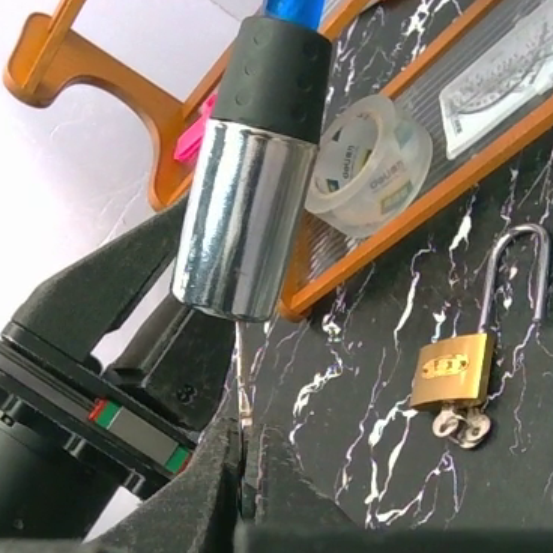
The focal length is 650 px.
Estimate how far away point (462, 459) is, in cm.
40.8
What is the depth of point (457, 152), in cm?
49.4
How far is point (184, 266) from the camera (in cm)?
13.6
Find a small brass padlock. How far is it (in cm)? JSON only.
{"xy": [456, 359], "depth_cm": 42.3}
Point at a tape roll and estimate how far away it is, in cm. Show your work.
Pixel: (376, 148)
Opposite edges: (323, 219), (409, 119)
Size in pixels = √((409 - 323)² + (219 - 119)²) = 132 px
Actual size ≈ 10.3 cm
Distance = focal length · actual size / size in pixels = 650 · 10.3 / 132 = 50.7 cm
